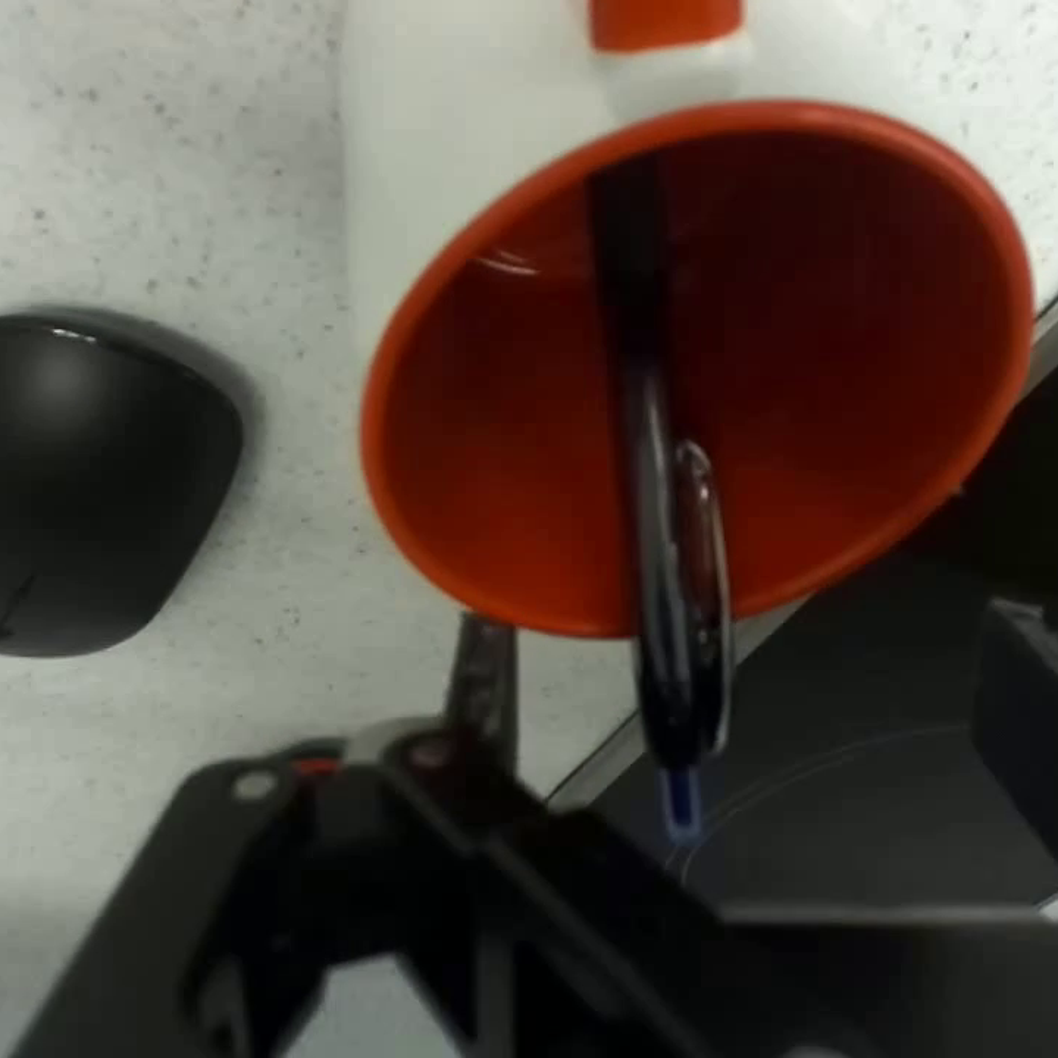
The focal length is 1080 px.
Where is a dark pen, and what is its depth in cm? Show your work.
Location: (660, 472)
Endpoints: (623, 502), (716, 493)
Span in pixels = sqrt((716 - 623)**2 + (502 - 493)**2) = 93 px
Actual span ~ 1.4 cm
Depth = focal length * actual span / span in pixels = 1080 * 1.4 / 93 = 16.3 cm
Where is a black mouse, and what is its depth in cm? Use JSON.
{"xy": [58, 487], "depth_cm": 22.6}
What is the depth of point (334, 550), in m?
0.282
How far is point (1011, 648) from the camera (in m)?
0.150
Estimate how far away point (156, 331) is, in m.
0.225
